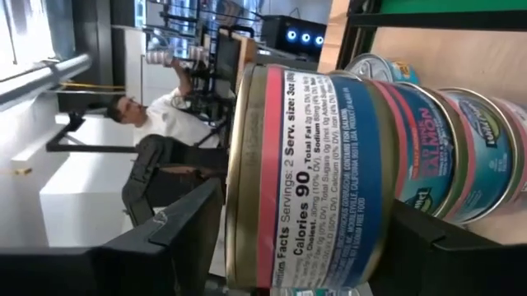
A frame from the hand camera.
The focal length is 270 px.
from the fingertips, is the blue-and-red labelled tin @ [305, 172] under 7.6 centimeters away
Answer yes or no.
yes

